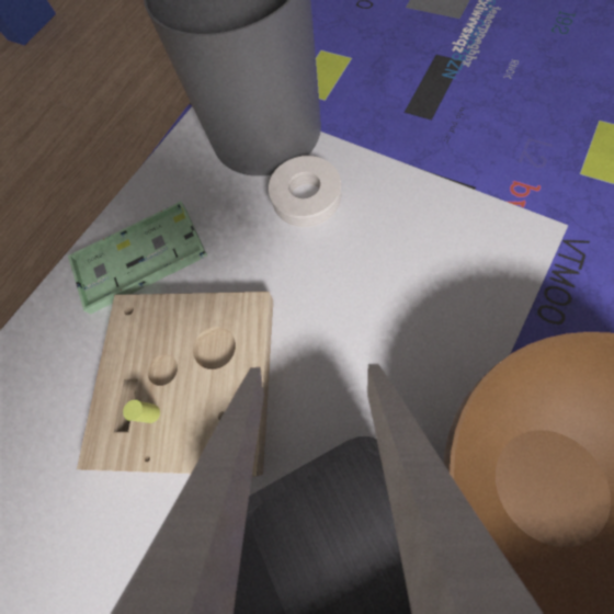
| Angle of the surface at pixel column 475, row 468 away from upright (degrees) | 49° |
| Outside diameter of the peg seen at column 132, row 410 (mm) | 15 mm |
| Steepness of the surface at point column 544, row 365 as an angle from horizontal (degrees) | 64° |
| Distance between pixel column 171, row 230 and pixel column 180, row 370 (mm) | 153 mm |
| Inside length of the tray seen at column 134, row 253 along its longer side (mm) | 121 mm |
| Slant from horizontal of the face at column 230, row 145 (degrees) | 89° |
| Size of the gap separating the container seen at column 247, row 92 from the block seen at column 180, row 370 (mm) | 142 mm |
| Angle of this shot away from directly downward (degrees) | 22° |
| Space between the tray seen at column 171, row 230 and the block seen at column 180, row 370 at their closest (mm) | 7 mm |
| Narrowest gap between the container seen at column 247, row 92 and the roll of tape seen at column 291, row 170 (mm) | 6 mm |
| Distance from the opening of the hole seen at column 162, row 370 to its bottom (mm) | 11 mm |
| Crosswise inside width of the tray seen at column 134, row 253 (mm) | 62 mm |
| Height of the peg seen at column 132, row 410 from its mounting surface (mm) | 28 mm |
